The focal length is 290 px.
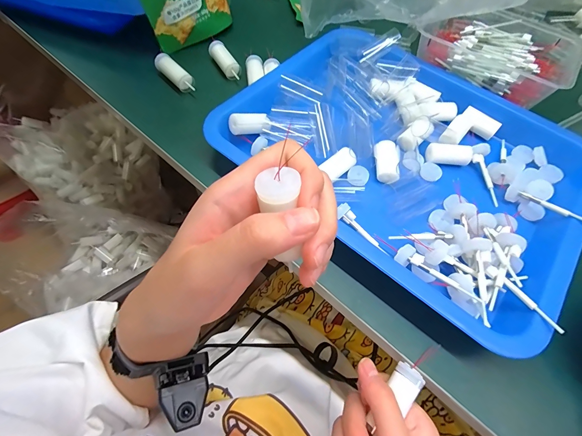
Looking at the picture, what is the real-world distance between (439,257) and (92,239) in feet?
2.396

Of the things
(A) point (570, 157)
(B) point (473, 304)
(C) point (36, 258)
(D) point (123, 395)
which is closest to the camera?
(B) point (473, 304)

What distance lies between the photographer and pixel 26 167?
2.208ft

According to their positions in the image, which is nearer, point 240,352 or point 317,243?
point 317,243

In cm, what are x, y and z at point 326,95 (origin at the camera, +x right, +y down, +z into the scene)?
(4.0, -14.0, 33.6)

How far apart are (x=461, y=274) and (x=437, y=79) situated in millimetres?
230

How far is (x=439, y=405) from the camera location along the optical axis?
38.5 cm

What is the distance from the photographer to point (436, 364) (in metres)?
0.219

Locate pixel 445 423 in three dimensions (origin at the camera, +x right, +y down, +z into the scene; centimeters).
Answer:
(19.9, 26.4, 37.9)

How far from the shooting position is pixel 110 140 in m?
0.726

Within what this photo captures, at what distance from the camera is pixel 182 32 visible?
1.227 ft

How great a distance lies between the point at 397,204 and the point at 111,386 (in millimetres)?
306

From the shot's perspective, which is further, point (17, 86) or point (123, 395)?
point (17, 86)

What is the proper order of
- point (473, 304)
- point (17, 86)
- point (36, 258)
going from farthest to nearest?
point (17, 86), point (36, 258), point (473, 304)

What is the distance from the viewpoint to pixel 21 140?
68.8 cm

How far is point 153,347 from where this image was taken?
0.199 m

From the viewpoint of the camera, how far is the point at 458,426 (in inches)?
14.78

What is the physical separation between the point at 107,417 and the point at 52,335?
0.277 ft

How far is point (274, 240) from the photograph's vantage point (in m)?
0.113

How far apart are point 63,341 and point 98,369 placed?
1.49 inches

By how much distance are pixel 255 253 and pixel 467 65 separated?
14.27 inches

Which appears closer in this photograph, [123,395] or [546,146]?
[123,395]

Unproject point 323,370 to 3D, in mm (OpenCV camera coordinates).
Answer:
(40, 191, 368)
